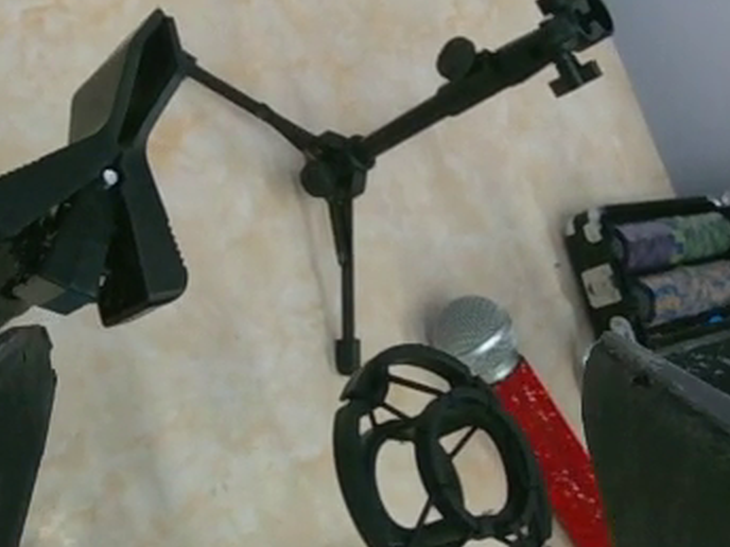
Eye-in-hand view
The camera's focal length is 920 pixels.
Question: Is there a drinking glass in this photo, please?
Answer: No, there isn't.

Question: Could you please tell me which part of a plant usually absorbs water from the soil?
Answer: The roots

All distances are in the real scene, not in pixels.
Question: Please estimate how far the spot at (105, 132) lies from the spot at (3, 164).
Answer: Measured point to point, the spot at (105, 132) and the spot at (3, 164) are 0.25 m apart.

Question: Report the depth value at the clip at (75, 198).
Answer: The range from the camera to the clip at (75, 198) is 0.20 m.

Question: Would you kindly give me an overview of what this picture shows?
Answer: A light tabletop holds a microphone with a red handle, a black ring-shaped mount and a black three-legged stand. A black clip-like object is at the left, and a black holder with colorful cylinders is at the right. Dark gripper fingers show at the lower edges.

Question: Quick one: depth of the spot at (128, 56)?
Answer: The spot at (128, 56) has a depth from the camera of 0.22 m.

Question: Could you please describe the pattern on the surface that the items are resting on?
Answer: It has a mottled, marble-like pattern in cream and tan.

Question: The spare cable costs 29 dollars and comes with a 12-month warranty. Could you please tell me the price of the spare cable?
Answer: 29 dollars

